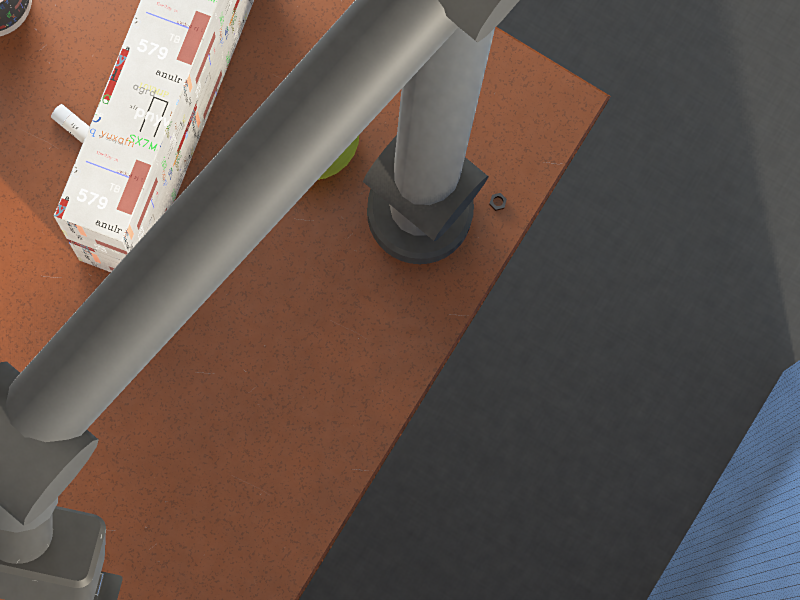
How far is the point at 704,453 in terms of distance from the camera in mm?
2744

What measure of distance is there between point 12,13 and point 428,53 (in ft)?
2.62

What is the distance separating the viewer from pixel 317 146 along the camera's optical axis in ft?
4.50

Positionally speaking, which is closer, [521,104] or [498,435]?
[521,104]

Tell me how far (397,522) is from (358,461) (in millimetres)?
663

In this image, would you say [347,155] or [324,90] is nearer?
[324,90]

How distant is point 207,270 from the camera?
141.0cm

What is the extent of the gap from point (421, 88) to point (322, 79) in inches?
8.72

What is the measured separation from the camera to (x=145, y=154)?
1.90 metres

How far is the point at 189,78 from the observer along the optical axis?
6.306 feet

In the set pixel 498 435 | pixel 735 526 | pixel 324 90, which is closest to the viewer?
pixel 324 90

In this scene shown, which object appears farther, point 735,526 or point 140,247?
point 735,526

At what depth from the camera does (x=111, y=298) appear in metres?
1.43

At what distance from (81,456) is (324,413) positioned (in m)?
0.60

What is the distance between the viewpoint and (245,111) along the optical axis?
2.11m

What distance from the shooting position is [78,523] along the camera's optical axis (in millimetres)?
1613

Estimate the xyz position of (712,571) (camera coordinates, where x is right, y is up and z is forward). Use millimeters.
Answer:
(283, -246, 2295)

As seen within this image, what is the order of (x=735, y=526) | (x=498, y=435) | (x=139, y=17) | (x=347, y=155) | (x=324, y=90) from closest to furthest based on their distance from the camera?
(x=324, y=90)
(x=139, y=17)
(x=347, y=155)
(x=735, y=526)
(x=498, y=435)

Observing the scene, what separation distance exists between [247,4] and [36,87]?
19.0 cm

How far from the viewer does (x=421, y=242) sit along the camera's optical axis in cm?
206.3

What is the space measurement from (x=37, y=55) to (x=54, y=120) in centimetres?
5.7

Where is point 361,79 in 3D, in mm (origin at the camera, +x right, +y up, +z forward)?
(-21, 118, 1352)

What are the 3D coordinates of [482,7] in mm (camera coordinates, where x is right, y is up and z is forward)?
(43, 152, 1314)
